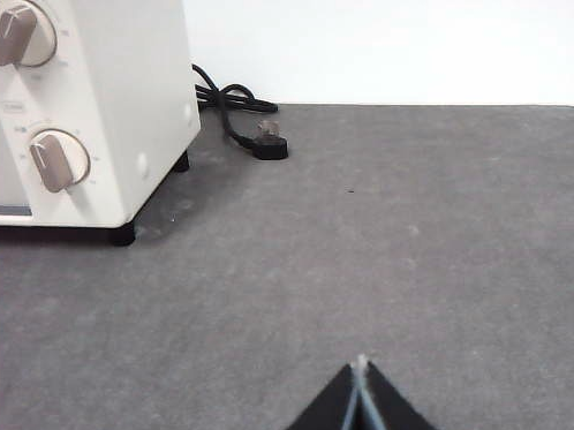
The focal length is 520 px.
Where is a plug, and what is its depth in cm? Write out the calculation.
Pixel: (270, 146)
Edge pixels: (254, 140), (286, 140)
Size in the image = 286 - 254 = 32 px
Physical size ≈ 3.5 cm
Distance = focal length · physical size / size in the image = 520 · 3.5 / 32 = 56.9 cm
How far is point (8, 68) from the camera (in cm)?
29.8
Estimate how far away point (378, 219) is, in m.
0.45
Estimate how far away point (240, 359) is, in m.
0.30
